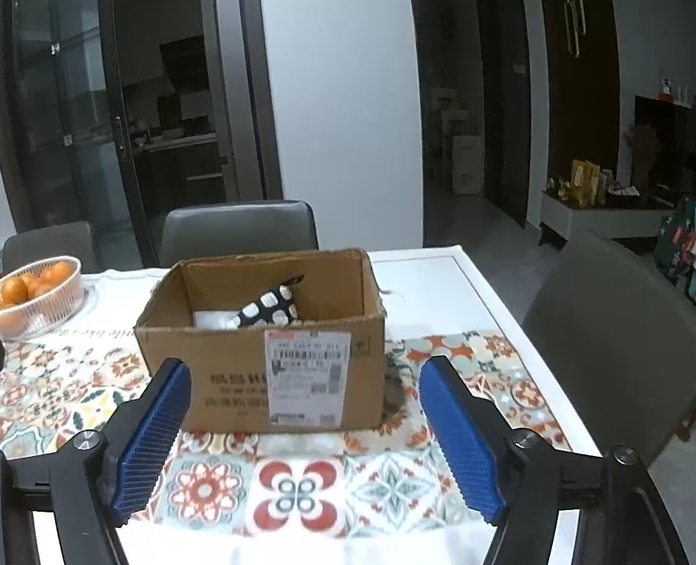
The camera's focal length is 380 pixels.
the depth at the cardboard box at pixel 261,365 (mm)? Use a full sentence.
Seen from the camera, the cardboard box at pixel 261,365 lies at a depth of 336 mm.
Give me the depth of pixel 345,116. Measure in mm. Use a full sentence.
The camera sees pixel 345,116 at a depth of 1409 mm.
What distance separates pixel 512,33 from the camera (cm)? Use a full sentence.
Seen from the camera, pixel 512,33 lies at a depth of 233.4 cm.
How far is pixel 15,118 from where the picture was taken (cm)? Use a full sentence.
From the viewpoint of this photo, pixel 15,118 is 133.3 cm away.
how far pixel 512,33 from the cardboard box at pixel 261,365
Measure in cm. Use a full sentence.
Measured point to point, pixel 512,33 and the cardboard box at pixel 261,365 are 316.5 cm apart.
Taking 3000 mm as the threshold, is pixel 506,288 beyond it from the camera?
no
